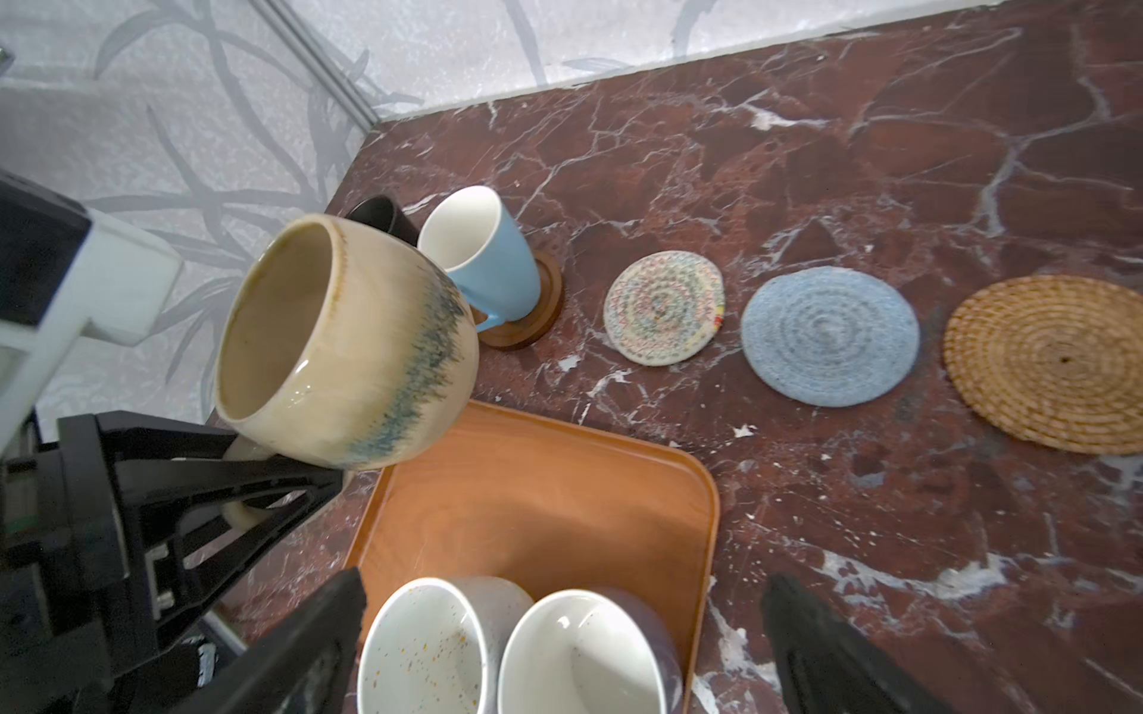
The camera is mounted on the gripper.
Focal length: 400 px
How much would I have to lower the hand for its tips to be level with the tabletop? 22.0 cm
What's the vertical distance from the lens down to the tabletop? 31.8 cm
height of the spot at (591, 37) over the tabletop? 2.4 cm
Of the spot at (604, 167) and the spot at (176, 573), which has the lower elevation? the spot at (604, 167)
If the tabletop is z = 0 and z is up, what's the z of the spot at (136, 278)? 27.9 cm
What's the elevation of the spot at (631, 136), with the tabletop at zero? 0.0 cm
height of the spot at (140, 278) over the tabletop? 27.9 cm
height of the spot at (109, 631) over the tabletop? 24.5 cm
